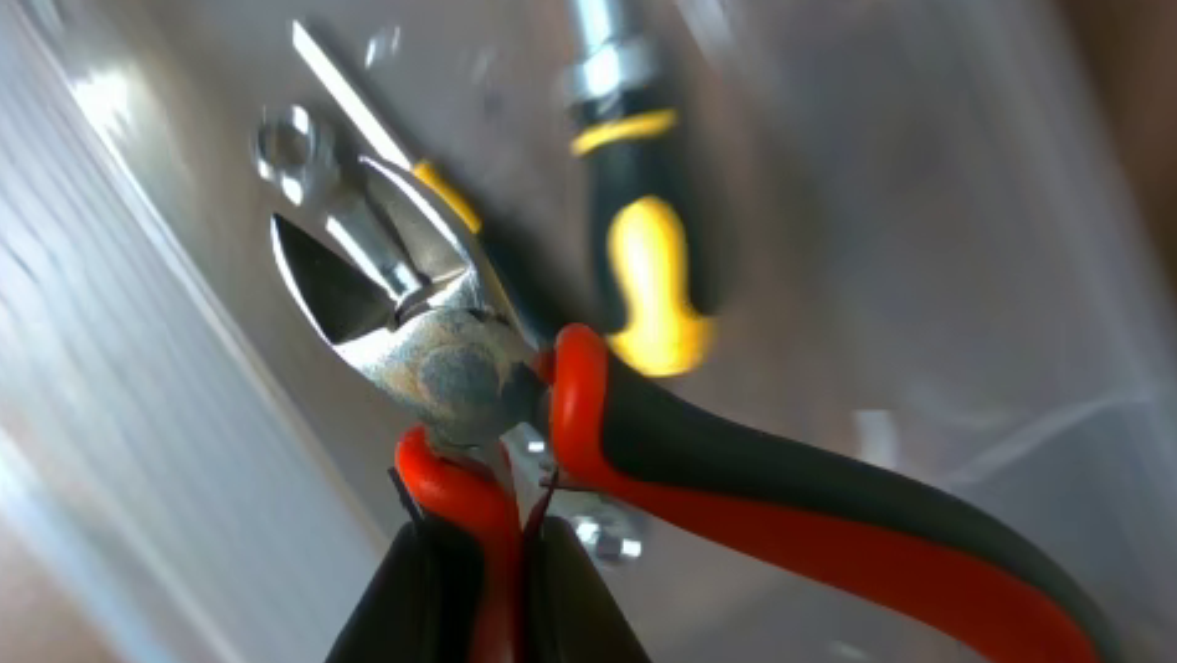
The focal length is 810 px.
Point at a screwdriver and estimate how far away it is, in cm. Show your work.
Pixel: (624, 115)
Opposite edges: (584, 164), (670, 150)
Size in pixels = sqrt((670 - 584)**2 + (164 - 150)**2) = 87 px
Physical size ~ 2.3 cm
Distance = focal length * physical size / size in pixels = 810 * 2.3 / 87 = 21.4 cm
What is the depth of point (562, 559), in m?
0.080
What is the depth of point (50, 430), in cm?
24.0
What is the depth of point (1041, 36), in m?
0.230
